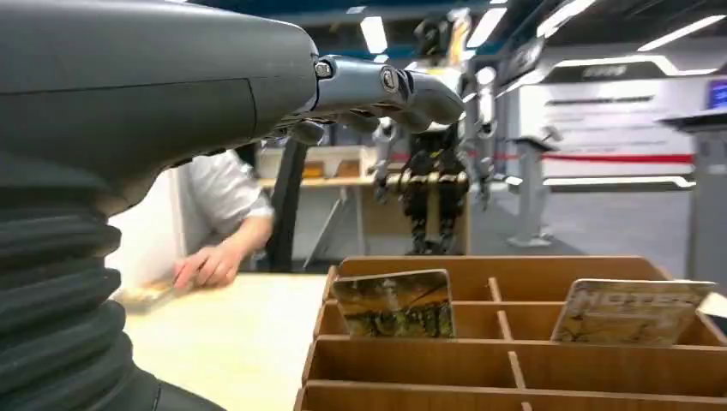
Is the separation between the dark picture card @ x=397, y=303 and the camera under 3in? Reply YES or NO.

NO

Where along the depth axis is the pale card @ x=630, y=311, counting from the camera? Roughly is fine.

6in, roughly.

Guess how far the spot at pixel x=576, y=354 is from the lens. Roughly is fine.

6in from the camera.

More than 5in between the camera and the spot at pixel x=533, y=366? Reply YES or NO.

YES

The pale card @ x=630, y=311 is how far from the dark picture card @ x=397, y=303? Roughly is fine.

About 4in apart.

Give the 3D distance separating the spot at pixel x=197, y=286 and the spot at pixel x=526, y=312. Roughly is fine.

It comes to 20in.

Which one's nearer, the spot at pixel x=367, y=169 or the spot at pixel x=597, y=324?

The spot at pixel x=597, y=324 is closer to the camera.

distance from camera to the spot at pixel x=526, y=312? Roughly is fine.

Around 7in.

